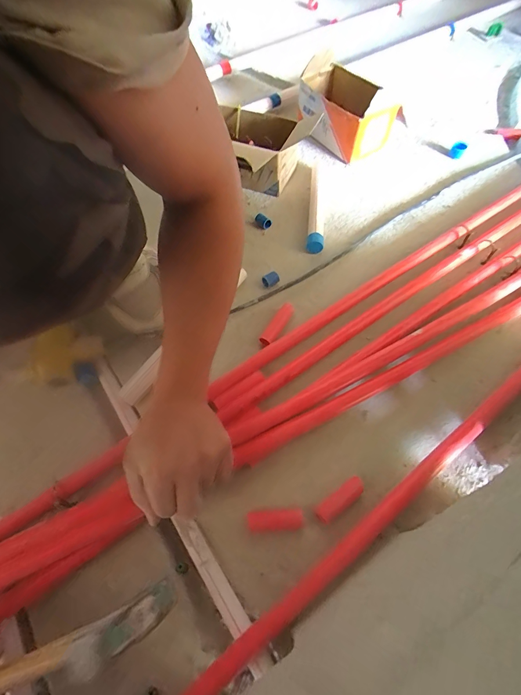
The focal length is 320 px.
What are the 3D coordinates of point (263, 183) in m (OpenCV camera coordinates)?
(0.006, -0.304, 0.600)

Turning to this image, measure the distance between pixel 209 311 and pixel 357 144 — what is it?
1.714 ft

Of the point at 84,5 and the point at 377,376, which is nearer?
the point at 84,5

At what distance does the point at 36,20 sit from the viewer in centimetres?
12.8

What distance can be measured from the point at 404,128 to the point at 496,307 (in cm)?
45.9

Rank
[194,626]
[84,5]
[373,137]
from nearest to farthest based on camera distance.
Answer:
1. [84,5]
2. [194,626]
3. [373,137]

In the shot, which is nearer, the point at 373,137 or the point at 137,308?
the point at 137,308

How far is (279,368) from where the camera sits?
425mm

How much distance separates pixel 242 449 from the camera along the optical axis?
377 mm

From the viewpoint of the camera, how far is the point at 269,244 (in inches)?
22.11

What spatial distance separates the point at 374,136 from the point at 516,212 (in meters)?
0.282

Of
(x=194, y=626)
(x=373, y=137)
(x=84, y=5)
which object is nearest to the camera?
(x=84, y=5)

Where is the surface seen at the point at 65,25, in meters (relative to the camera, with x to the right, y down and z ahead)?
(-0.080, -0.132, 0.133)

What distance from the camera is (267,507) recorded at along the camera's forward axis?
0.364 metres

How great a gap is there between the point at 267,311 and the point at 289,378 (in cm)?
12.3

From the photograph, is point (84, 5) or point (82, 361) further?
point (82, 361)

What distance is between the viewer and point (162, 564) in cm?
34.6

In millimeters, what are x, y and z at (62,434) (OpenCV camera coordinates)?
(-254, 112, 416)

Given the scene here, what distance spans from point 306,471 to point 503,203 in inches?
22.01

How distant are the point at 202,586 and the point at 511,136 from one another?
39.87 inches

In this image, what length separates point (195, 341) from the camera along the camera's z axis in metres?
0.350

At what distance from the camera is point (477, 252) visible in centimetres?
51.7

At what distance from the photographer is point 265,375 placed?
1.380 ft
